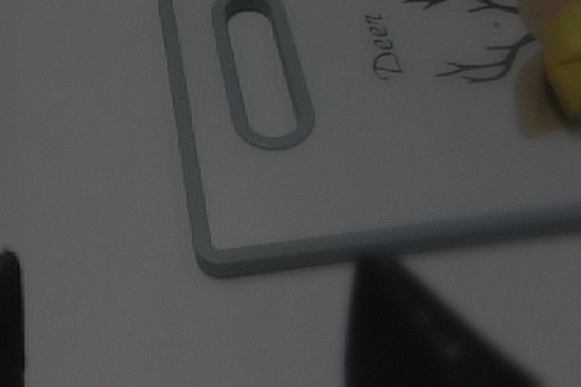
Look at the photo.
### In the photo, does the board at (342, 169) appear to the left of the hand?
Nope.

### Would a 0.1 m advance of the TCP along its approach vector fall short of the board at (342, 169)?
Yep.

